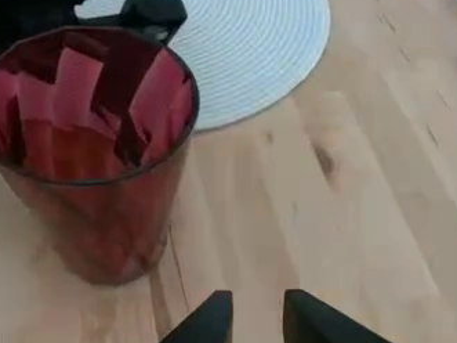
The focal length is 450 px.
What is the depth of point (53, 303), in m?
0.25
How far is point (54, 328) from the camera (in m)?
0.24
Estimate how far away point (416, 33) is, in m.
0.42
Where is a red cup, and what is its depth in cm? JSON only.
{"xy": [87, 104], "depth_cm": 22.4}
